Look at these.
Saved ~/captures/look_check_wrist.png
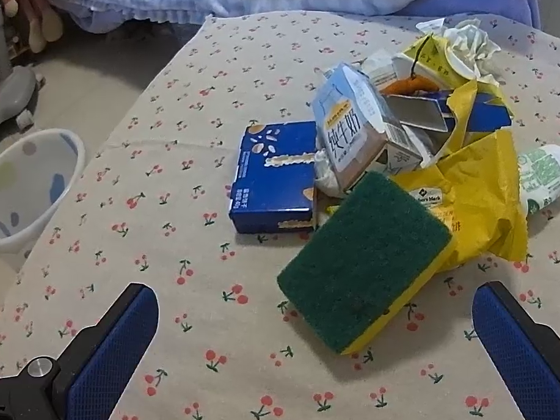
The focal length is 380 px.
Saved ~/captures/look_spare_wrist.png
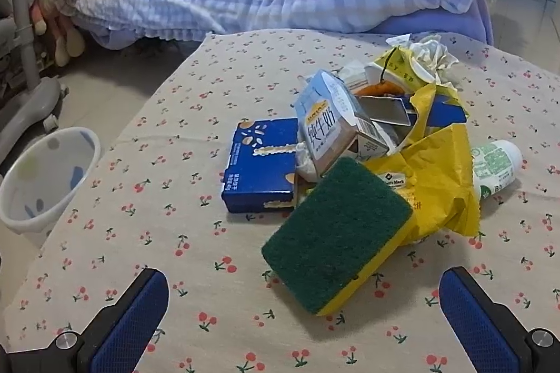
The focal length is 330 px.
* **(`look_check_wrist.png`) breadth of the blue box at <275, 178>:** 6 centimetres
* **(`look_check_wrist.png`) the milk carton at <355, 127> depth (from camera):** 26 centimetres
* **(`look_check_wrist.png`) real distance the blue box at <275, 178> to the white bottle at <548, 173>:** 21 centimetres
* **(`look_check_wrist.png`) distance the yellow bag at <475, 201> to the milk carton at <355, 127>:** 10 centimetres
